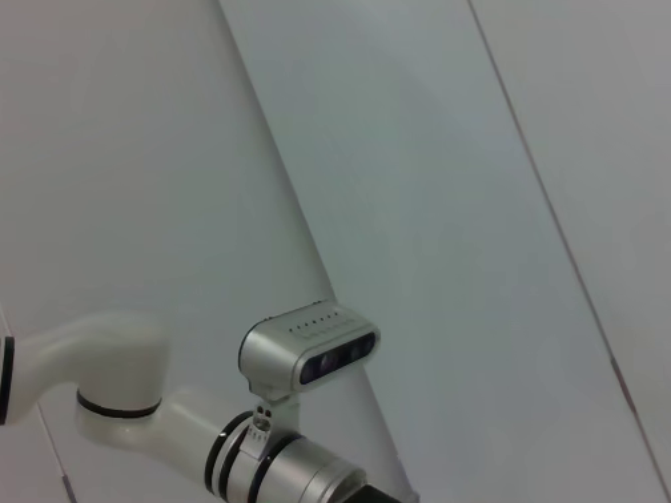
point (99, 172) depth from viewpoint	101.1 centimetres
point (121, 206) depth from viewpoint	101.6 centimetres
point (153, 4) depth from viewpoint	108.1 centimetres
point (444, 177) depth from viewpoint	81.1 centimetres
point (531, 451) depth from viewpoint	80.1 centimetres
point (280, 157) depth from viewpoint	111.9 centimetres
